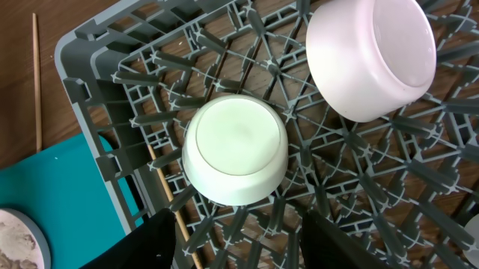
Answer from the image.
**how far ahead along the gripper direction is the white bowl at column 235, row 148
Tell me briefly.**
Something like 5.1 inches.

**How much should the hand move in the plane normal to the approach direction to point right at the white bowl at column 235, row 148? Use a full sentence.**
It's 0.1 inches left and 1.4 inches down in the gripper's frame.

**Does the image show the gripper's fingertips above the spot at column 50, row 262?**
Yes.

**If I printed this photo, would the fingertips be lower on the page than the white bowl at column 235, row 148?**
Yes.

